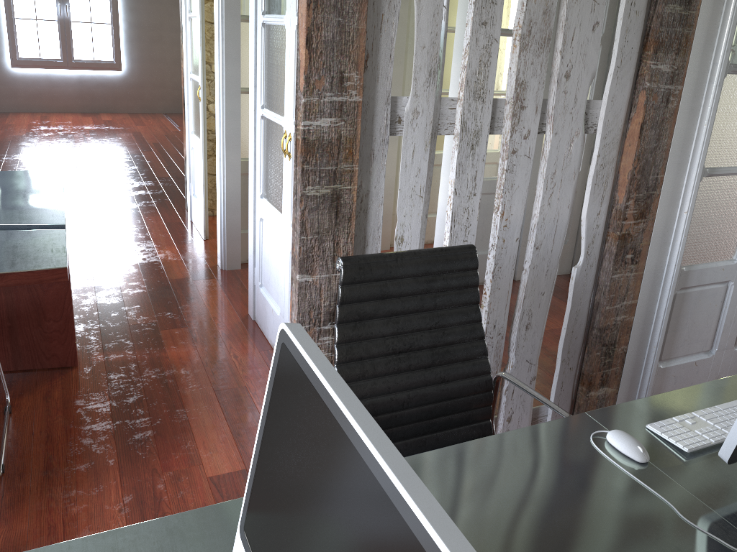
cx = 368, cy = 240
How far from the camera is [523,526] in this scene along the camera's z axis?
3.84 feet

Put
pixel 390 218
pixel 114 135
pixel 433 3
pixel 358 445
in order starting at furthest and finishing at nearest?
pixel 114 135
pixel 390 218
pixel 433 3
pixel 358 445

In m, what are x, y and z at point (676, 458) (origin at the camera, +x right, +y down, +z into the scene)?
(0.67, 0.48, 1.40)

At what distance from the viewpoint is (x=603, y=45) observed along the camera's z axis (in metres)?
4.07

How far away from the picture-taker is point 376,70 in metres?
1.85

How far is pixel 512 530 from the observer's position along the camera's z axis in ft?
3.80

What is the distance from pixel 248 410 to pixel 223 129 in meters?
1.91

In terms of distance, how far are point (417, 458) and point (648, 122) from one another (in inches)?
63.0

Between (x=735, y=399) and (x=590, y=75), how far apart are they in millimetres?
1133

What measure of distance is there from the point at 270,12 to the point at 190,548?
2.40m

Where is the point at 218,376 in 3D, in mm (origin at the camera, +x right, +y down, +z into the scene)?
(-702, 636, 2980)

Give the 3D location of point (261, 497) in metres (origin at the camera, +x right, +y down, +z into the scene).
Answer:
(-0.14, 0.34, 0.83)

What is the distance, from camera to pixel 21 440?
2.45 metres

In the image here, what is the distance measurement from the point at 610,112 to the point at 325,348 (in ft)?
4.28

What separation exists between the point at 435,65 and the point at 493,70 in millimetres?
211

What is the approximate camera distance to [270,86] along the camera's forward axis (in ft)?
9.82

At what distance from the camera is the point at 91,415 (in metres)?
2.63

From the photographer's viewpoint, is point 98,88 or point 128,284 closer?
point 128,284

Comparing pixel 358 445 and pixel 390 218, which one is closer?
pixel 358 445

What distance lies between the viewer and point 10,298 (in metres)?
2.80

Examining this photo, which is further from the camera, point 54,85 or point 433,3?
point 54,85

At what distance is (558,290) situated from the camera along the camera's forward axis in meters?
4.28

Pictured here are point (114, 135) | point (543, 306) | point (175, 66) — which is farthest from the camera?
point (175, 66)
